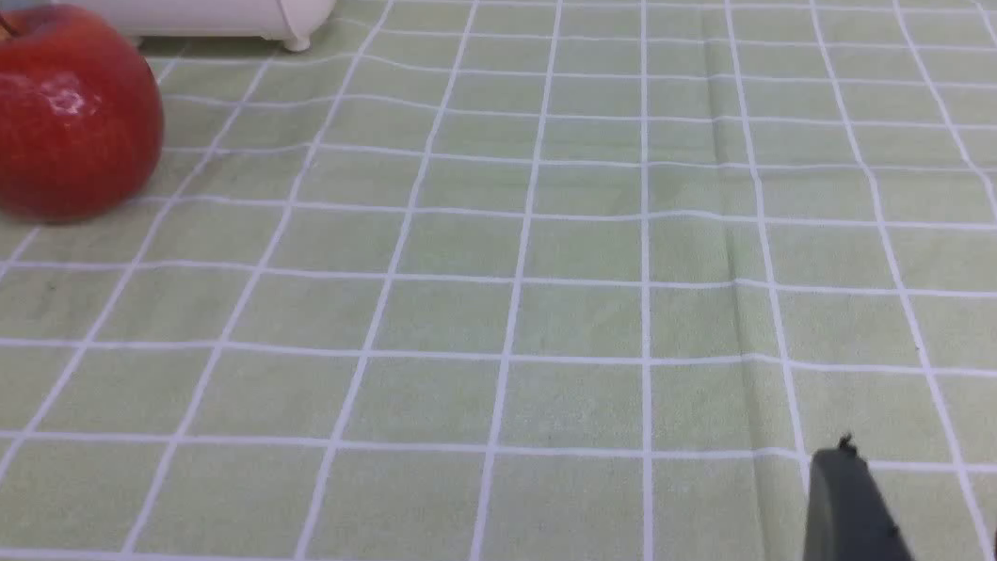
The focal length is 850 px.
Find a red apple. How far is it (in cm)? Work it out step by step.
Pixel: (65, 111)
Endpoints: (72, 6), (72, 220)
Size in the image = 220 - 6 = 214 px
Actual size ≈ 7.9 cm
Distance from the camera = focal length * actual size / size in the image = 850 * 7.9 / 214 = 31.4 cm
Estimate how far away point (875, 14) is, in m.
0.48
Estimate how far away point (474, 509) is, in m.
0.24
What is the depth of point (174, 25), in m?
0.41
